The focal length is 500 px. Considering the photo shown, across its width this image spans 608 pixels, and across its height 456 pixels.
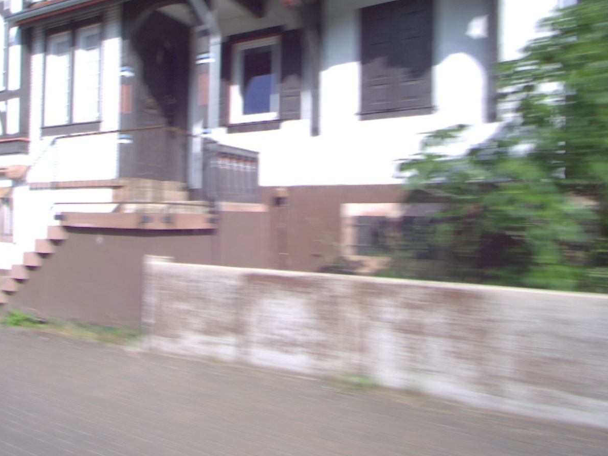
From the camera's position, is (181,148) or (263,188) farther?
(181,148)

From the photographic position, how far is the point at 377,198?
708 cm

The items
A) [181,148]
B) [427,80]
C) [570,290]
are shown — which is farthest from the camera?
[181,148]

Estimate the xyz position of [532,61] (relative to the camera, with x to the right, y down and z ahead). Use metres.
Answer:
(2.05, -1.45, 4.74)

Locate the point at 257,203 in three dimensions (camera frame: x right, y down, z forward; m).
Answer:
(-0.74, -0.36, 7.78)

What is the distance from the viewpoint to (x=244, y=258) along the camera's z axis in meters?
7.32

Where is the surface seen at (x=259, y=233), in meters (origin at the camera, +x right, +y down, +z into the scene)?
(-0.68, 0.07, 7.70)

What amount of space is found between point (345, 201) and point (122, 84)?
12.1 feet

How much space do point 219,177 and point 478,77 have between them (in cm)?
351

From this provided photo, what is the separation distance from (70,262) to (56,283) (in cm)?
40

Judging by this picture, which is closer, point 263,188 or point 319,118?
point 319,118

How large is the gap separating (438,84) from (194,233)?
3.66m

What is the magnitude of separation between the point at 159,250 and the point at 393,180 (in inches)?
108

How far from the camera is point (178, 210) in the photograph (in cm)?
672

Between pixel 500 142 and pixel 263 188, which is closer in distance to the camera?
pixel 500 142

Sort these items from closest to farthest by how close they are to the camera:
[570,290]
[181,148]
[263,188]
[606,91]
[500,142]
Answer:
[606,91], [570,290], [500,142], [263,188], [181,148]

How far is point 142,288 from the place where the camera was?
5.65m

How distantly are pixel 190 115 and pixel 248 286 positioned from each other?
16.1 feet

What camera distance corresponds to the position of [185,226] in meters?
5.86

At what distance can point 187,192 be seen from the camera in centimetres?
831

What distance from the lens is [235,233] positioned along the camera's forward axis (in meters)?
7.08

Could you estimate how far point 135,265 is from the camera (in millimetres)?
5711

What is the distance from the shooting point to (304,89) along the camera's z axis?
7.60 m
